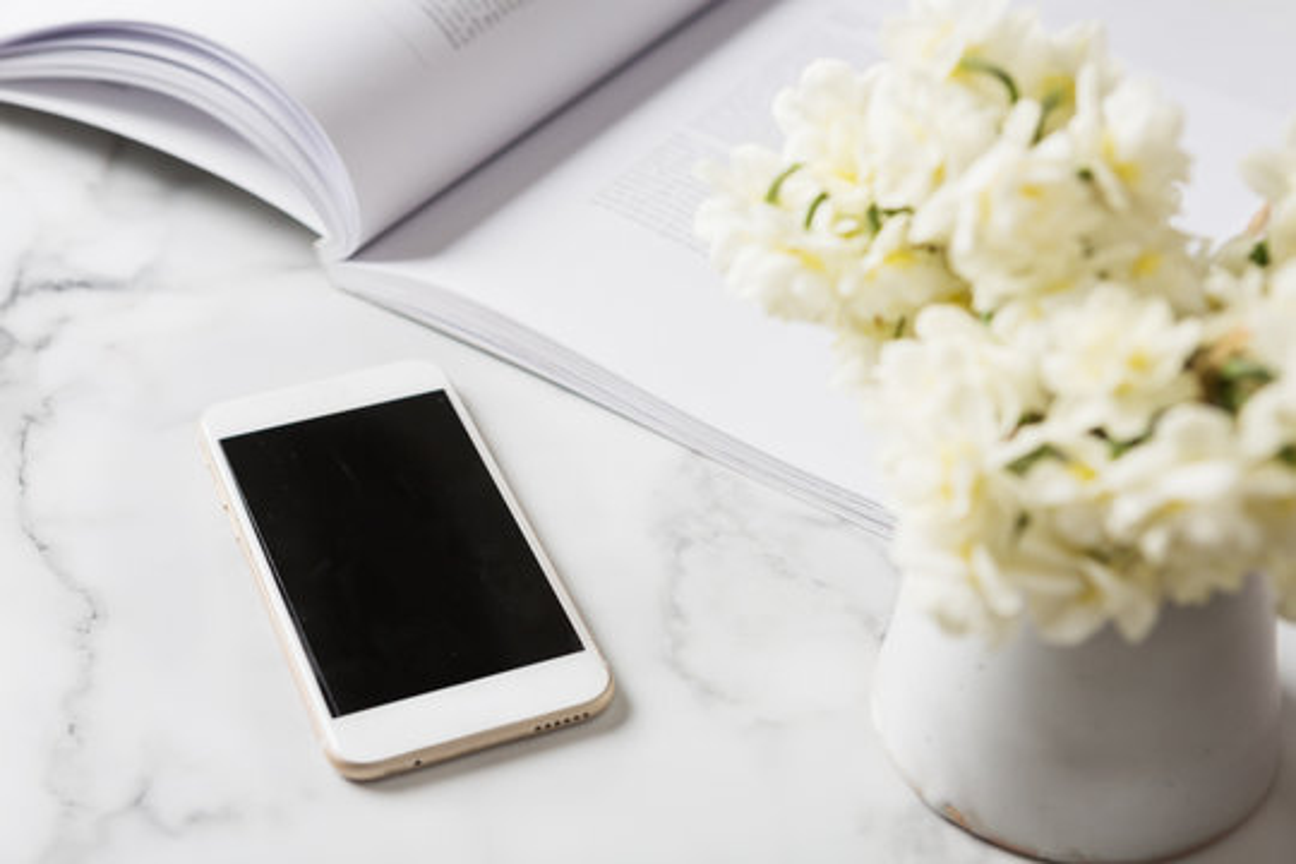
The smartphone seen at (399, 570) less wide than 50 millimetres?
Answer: No
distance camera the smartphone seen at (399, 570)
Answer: Roughly 0.612 metres.
